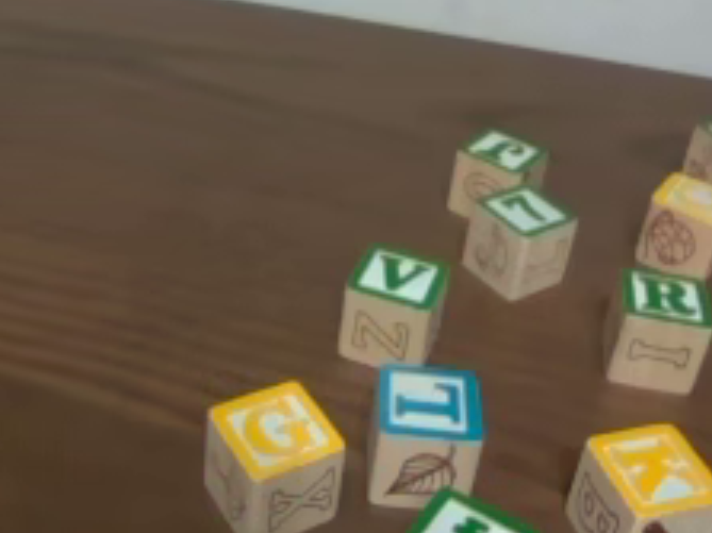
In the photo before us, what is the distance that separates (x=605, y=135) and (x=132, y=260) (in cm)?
25.5

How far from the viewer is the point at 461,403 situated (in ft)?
1.030

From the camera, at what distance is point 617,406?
366 mm

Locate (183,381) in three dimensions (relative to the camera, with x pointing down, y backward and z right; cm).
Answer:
(3.8, -35.1, -5.8)

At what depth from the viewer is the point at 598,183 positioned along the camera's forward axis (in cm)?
48.8

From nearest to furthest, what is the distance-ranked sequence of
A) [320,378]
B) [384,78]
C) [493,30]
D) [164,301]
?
[320,378]
[164,301]
[384,78]
[493,30]

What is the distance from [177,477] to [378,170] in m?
0.203

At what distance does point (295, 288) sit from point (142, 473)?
10.6cm

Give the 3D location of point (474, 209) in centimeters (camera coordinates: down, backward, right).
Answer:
(-2.5, -44.7, 5.0)

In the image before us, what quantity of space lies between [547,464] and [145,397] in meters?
0.132

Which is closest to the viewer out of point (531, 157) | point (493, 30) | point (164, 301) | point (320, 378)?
point (320, 378)

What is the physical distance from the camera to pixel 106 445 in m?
0.325

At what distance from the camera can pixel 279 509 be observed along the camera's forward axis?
0.962 ft

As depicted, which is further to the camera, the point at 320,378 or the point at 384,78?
the point at 384,78

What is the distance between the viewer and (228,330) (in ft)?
1.232

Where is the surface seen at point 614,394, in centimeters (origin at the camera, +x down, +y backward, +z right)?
(4.4, -37.0, 8.9)

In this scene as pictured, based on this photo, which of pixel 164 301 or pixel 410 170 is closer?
pixel 164 301

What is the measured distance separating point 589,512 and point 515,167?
165 millimetres

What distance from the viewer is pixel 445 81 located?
562 mm

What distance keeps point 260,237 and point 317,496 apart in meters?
0.149

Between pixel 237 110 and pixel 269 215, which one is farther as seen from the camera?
pixel 237 110

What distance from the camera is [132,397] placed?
343 millimetres

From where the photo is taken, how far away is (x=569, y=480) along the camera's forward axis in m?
0.335
